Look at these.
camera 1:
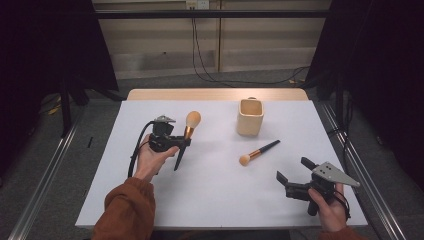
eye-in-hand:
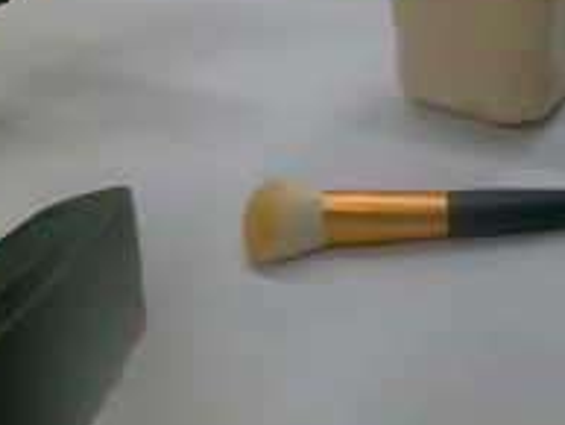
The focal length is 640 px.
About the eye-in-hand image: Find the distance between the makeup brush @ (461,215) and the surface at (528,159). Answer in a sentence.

They're about 60 millimeters apart.

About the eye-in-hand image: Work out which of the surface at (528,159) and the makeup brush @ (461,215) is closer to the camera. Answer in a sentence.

The makeup brush @ (461,215) is nearer the lens.

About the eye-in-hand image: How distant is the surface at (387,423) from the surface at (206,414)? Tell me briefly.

About 54 millimeters apart.

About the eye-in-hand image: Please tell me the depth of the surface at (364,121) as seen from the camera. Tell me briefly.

312 millimeters or so.

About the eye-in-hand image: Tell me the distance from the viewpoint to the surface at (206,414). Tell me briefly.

Close to 198 millimeters.

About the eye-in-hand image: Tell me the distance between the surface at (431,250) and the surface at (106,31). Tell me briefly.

324 millimeters or so.

